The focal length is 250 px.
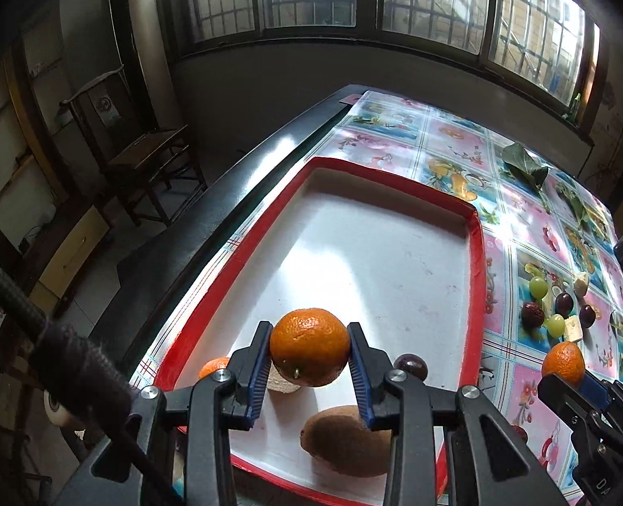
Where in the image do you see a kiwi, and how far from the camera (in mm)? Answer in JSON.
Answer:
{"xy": [345, 441], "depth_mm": 103}

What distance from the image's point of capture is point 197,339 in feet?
0.554

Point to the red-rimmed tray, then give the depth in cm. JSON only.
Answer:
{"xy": [479, 274], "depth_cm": 18.8}

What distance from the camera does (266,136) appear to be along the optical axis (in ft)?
4.938

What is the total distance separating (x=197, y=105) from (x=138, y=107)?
1.512 feet

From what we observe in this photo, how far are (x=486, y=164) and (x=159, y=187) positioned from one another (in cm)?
187.0

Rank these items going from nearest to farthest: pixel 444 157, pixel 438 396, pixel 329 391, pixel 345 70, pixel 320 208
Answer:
pixel 438 396 → pixel 329 391 → pixel 320 208 → pixel 444 157 → pixel 345 70

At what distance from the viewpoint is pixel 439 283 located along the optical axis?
8.15 inches

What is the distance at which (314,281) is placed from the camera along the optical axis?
8.30 inches

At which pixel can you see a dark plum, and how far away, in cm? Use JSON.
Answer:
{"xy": [412, 365], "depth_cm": 14.2}

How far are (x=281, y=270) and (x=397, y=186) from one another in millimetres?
160

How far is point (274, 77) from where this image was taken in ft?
3.845

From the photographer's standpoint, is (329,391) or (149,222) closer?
(329,391)

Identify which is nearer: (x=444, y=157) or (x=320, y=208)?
(x=320, y=208)

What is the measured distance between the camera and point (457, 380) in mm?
153

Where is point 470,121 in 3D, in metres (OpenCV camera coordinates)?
(0.369, -0.313, 0.435)

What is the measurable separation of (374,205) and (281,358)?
213mm

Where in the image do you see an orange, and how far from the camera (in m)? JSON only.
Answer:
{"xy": [309, 346], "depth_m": 0.093}

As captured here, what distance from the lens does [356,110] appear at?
44.4 centimetres

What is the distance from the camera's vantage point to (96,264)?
1097mm

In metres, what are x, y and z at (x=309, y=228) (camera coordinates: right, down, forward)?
(-0.002, -0.024, 0.247)
